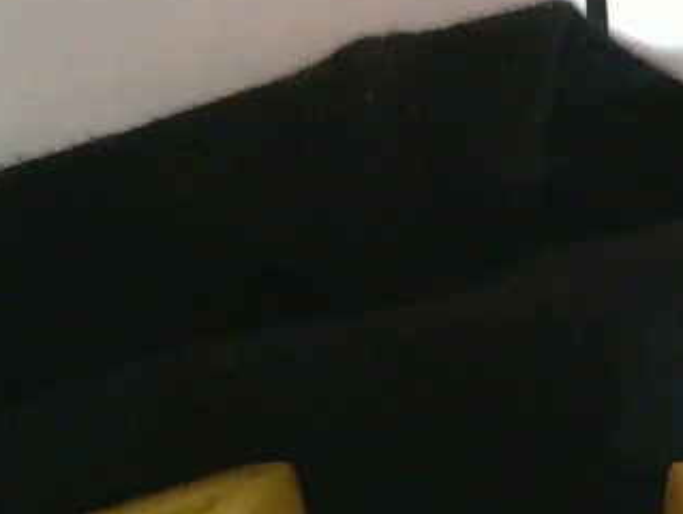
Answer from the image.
the surface at x=345, y=493 camera depth: 9.8 cm
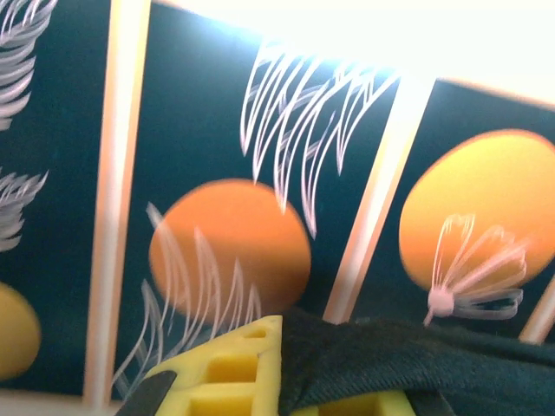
the surface at x=454, y=108 camera depth: 44.2 cm
